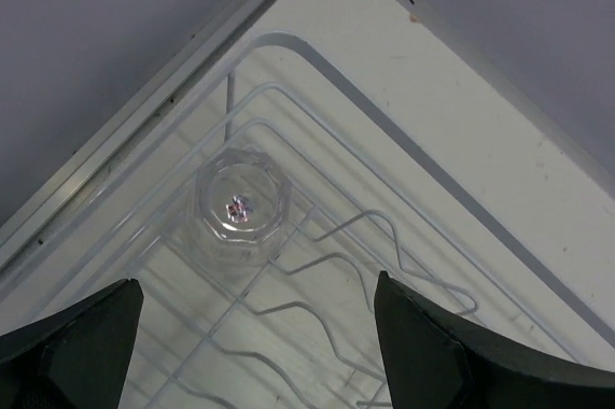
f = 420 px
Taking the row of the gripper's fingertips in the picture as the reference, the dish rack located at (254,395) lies below it.
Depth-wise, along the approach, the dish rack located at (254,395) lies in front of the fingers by 0.026m.
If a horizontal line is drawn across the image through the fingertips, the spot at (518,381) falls below it.
